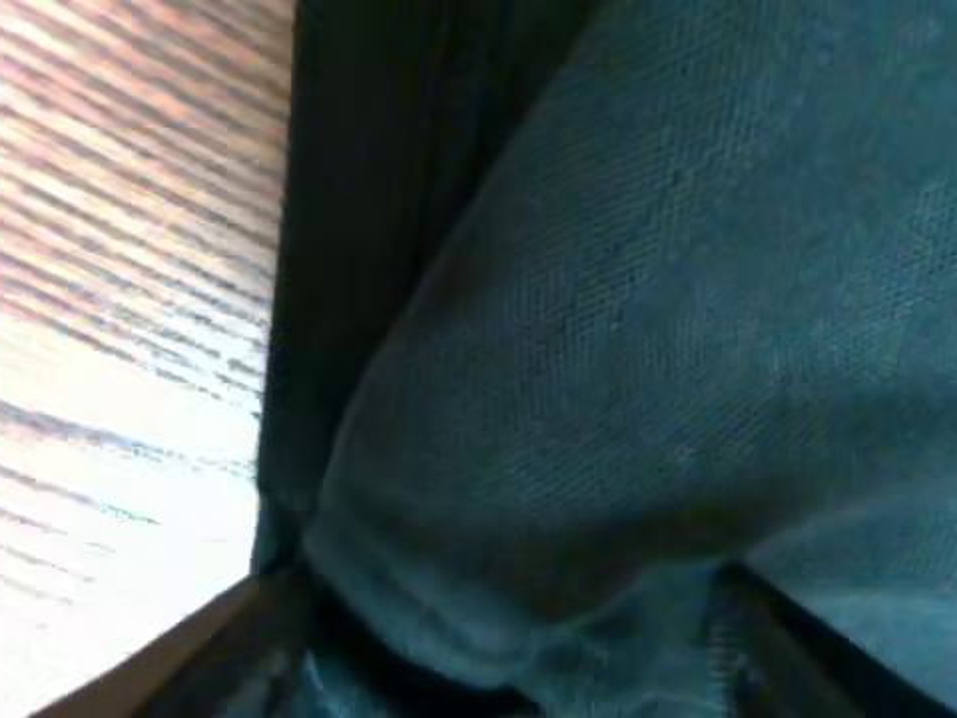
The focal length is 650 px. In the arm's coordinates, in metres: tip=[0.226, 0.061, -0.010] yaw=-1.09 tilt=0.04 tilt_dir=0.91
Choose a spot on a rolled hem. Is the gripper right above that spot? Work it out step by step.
Rolled hem: pixel (467, 641)
Where the gripper would land: (510, 589)
Offset right in the picture ~ -0.006 m
Offset up in the picture ~ -0.009 m
Picture right, in the arm's axes = (cos(yaw), sin(yaw)) = (cos(-1.09), sin(-1.09)) = (0.462, -0.887)
Picture up, in the arm's axes = (-sin(yaw), cos(yaw)) = (0.887, 0.462)
Move = offset right * picture right + offset up * picture up = -0.006 * (0.462, -0.887) + (-0.009) * (0.887, 0.462) = (-0.011, 0.001) m
Goal = tip + move = (0.226, 0.061) + (-0.011, 0.001) = (0.215, 0.062) m
Distance to move = sqrt((-0.011)**2 + 0.001**2) = 0.011 m
Lined up (within 0.02 m)? 0.011 < 0.02, so yes
